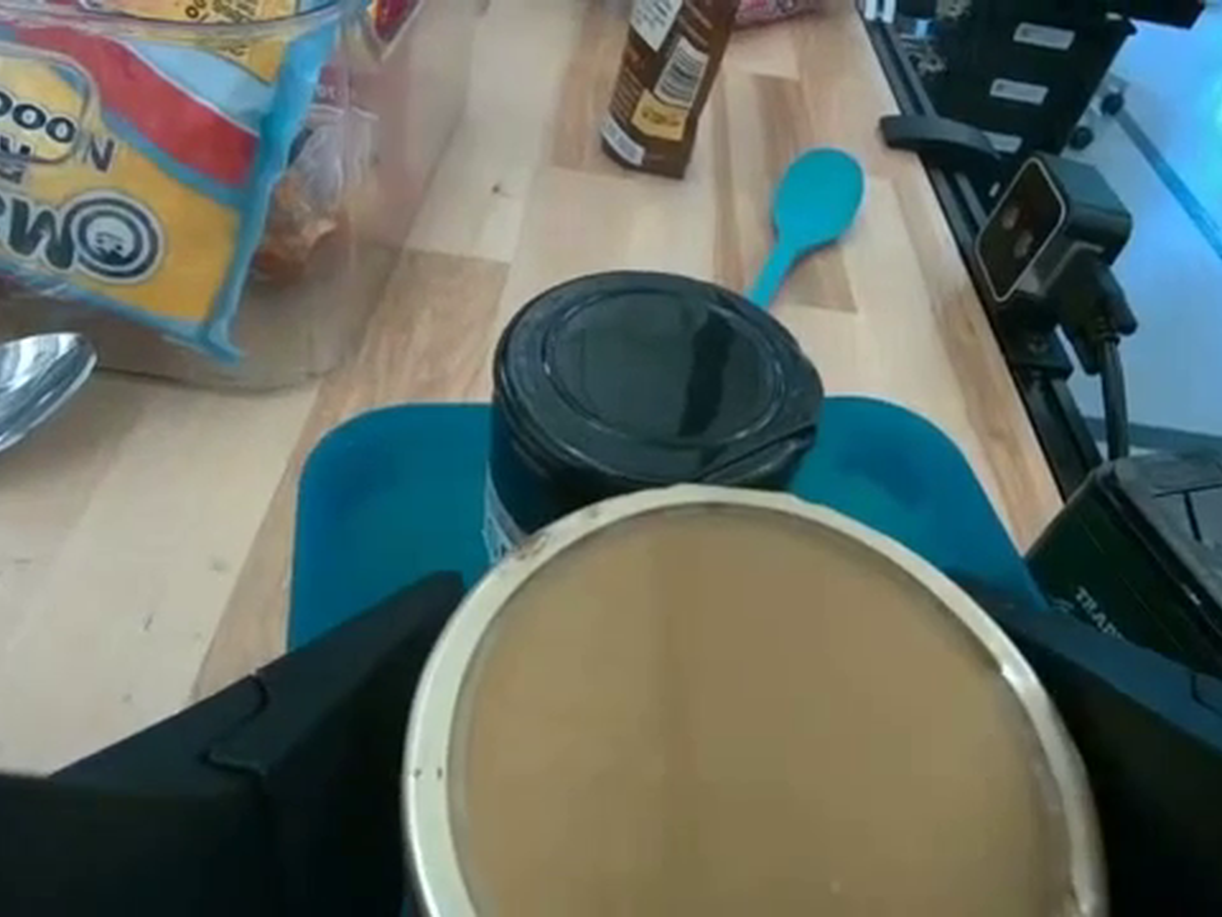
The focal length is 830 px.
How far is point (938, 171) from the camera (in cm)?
40.5
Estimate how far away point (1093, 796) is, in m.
0.073
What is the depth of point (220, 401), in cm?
23.7
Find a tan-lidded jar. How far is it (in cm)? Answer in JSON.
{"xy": [737, 727], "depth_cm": 7.4}
